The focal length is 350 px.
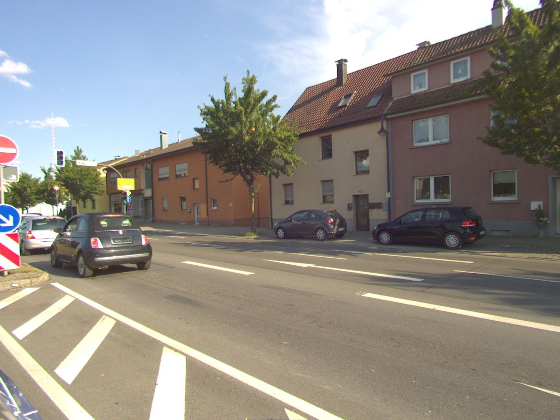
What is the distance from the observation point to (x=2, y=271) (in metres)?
7.55

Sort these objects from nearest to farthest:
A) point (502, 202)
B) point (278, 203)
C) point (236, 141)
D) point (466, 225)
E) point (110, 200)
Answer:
point (466, 225), point (502, 202), point (236, 141), point (278, 203), point (110, 200)

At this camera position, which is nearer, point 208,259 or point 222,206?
point 208,259

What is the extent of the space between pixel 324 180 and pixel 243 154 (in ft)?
17.1

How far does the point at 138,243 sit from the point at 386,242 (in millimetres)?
9466

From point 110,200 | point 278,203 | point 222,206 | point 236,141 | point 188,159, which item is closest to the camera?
point 236,141

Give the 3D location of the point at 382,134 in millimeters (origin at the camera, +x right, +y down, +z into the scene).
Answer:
(5201, -3728, 17700)

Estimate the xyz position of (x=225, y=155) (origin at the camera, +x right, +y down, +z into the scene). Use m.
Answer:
(-3.29, -3.20, 20.93)

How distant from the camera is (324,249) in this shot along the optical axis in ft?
44.7

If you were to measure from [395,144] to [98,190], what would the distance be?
3560 cm

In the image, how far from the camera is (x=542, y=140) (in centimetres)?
1076

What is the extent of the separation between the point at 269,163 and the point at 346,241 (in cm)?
625

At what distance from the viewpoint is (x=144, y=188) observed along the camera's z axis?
39.4 m

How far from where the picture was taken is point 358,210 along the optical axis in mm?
19849

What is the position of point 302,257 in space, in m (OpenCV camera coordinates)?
(0.75, 1.50, 11.38)

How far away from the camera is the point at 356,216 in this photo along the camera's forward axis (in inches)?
783

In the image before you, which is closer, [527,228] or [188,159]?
[527,228]

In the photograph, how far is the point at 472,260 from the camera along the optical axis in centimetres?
1008

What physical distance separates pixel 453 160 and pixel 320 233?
22.5 ft

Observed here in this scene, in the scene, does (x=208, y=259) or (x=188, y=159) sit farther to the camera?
(x=188, y=159)

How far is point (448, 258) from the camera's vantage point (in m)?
10.4

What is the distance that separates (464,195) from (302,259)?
9.30m

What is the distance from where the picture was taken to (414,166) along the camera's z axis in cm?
1730
